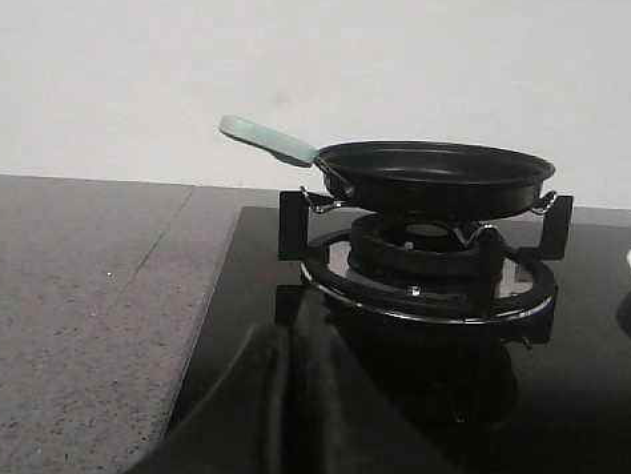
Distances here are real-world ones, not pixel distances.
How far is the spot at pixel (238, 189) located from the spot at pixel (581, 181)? 38.9 cm
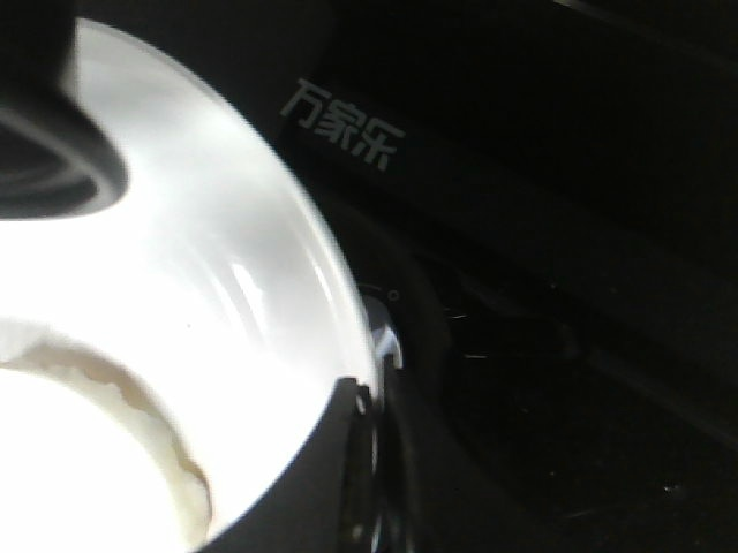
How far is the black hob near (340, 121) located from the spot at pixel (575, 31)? 8.0 cm
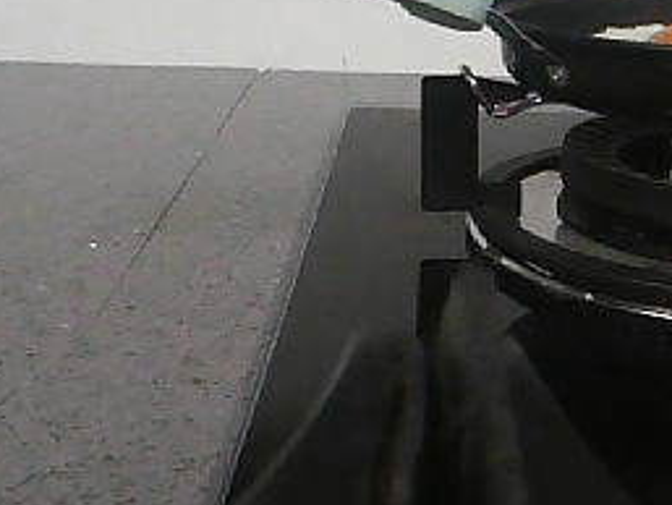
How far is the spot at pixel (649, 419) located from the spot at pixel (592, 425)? 1.7 cm
